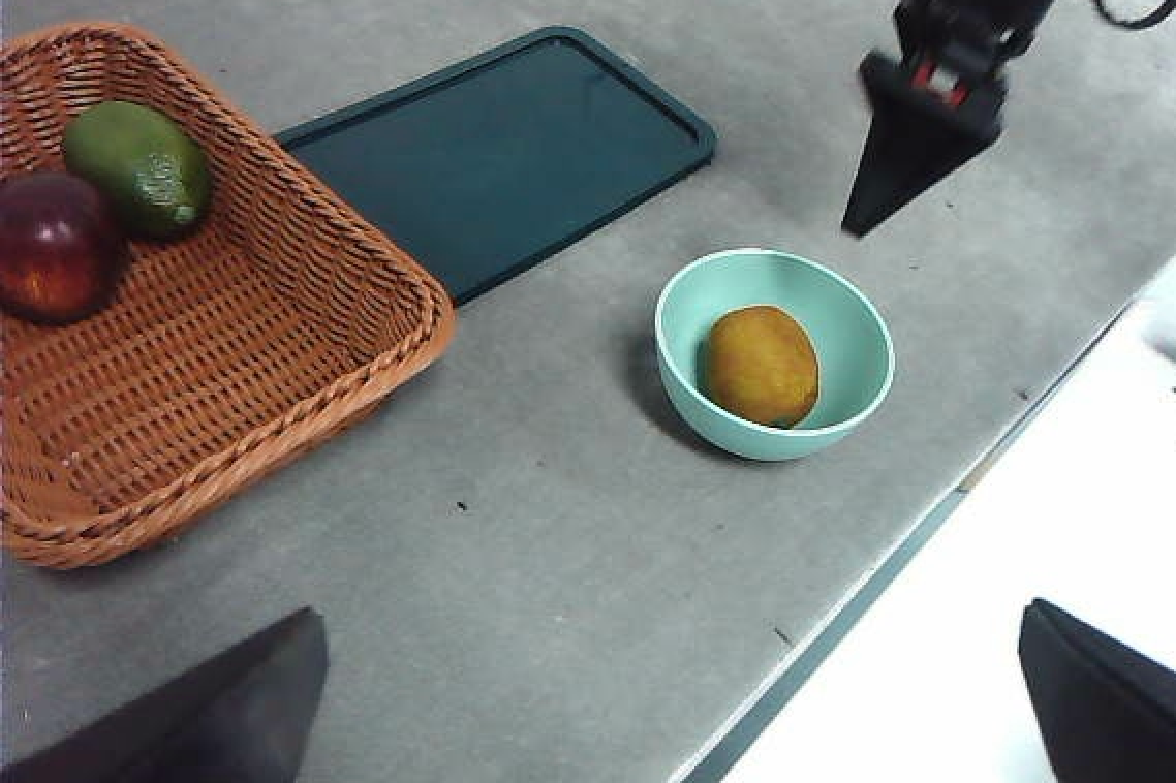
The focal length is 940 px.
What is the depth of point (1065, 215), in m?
0.647
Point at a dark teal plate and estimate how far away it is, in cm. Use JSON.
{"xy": [503, 155], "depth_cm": 58.1}
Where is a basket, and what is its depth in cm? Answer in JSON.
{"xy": [255, 335], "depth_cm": 46.0}
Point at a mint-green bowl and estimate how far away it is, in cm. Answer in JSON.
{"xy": [718, 284], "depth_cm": 49.7}
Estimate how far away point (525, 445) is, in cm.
46.0
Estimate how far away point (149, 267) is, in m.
0.471
